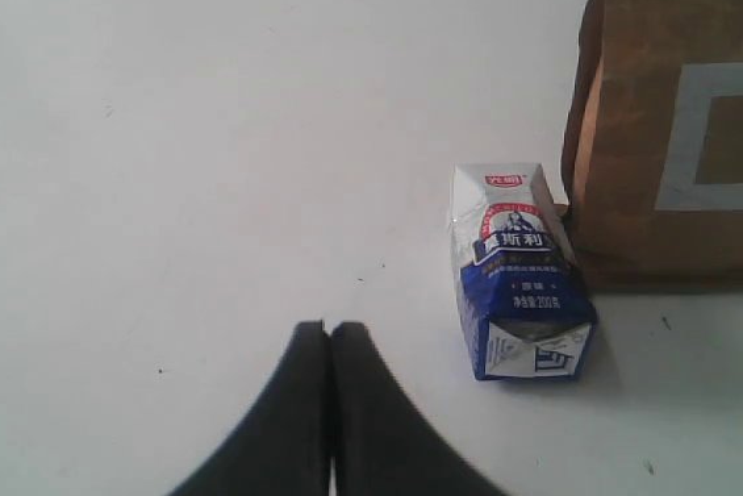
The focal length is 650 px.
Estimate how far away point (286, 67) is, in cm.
53.2
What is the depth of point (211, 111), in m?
0.484
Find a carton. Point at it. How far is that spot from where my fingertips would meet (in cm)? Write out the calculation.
Where the fingertips would meet: pixel (329, 368), depth ≈ 12.0 cm
Carton: pixel (516, 271), depth ≈ 26.3 cm
Ahead = object depth - fingertip depth = 26.3 - 12.0 = 14.3 cm
Right of the fingertips ≈ 7.8 cm
Down from the fingertips ≈ -0.1 cm
Straight-line distance = √(ahead² + right² + down²) = √(14.3² + 7.8² + (-0.1)²) = 16.3 cm
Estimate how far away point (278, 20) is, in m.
0.611
